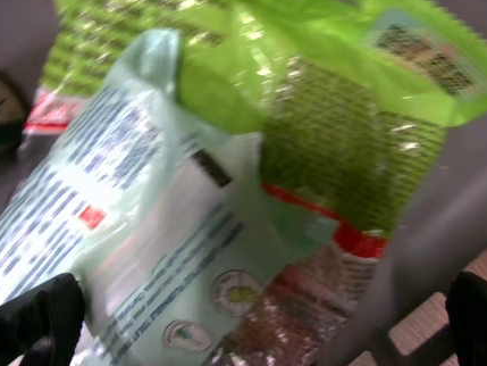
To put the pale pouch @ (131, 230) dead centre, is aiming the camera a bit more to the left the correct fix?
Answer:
yes
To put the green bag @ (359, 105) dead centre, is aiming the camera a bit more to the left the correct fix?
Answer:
no
